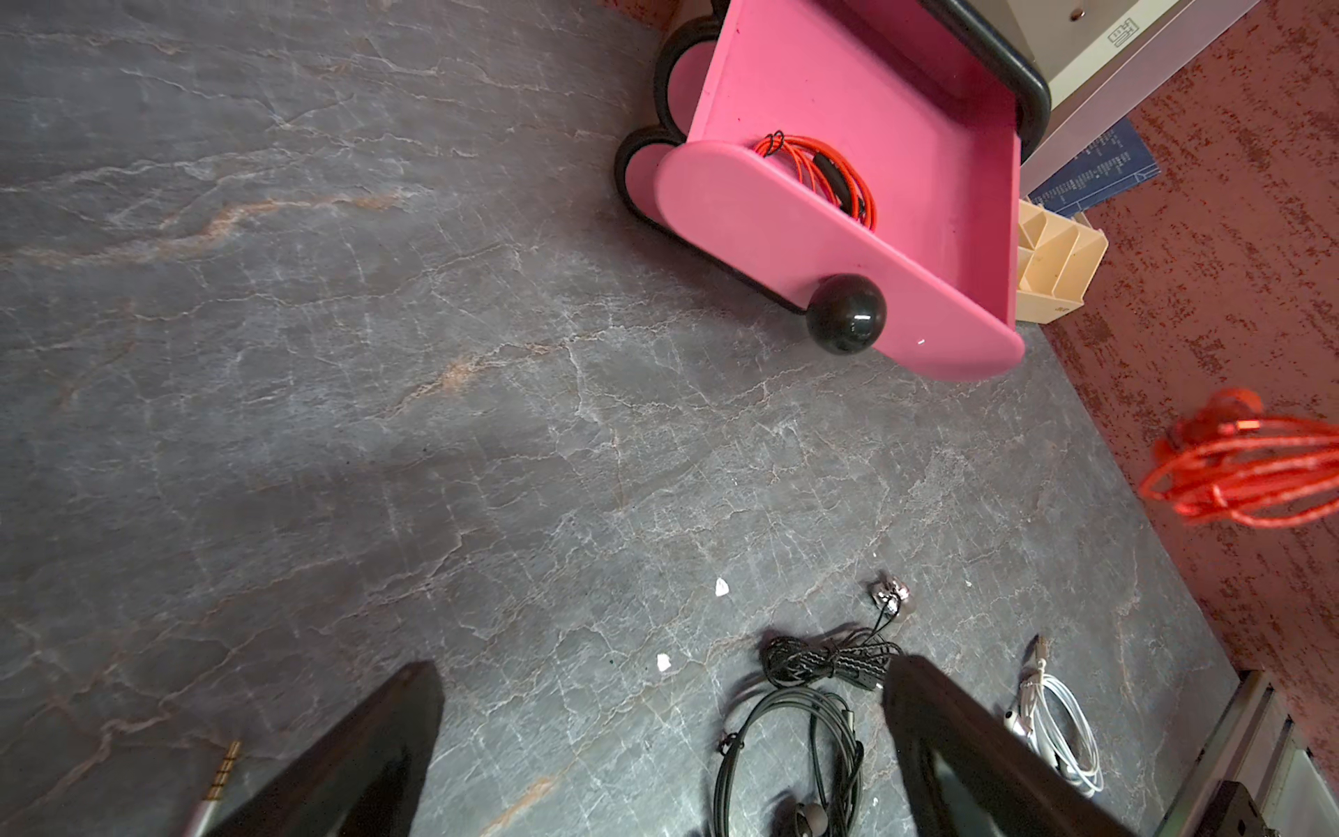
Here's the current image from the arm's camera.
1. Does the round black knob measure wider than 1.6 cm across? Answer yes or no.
Yes
